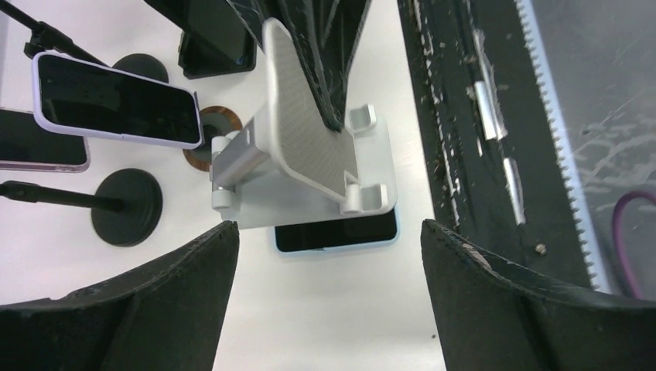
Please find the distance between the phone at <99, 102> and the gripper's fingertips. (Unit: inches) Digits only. 11.4
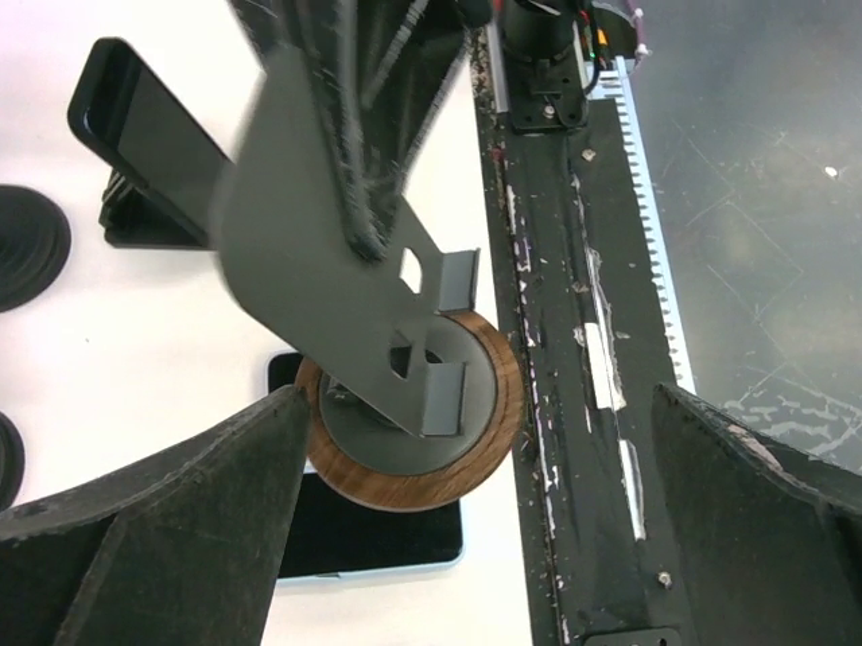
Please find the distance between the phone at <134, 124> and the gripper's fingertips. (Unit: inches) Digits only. 13.5
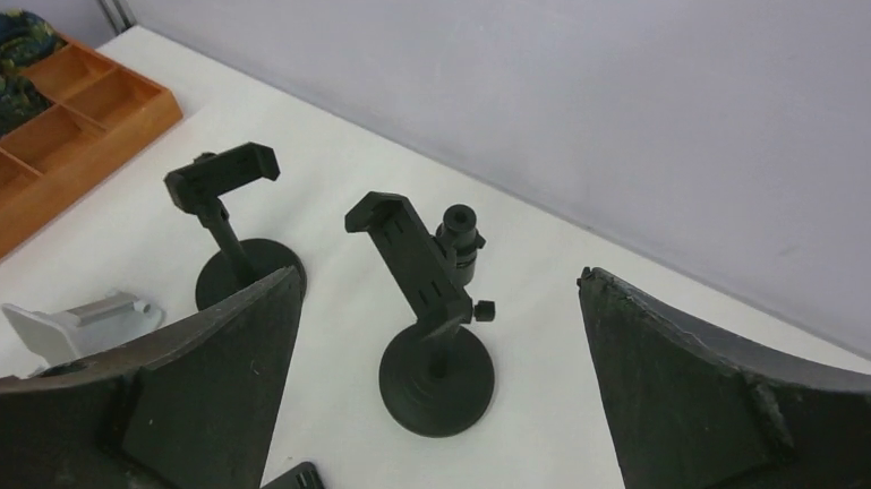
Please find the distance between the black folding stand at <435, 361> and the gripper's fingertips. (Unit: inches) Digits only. 12.9
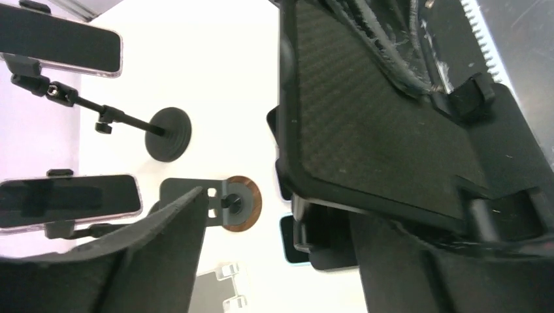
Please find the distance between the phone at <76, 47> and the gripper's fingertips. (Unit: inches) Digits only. 13.5
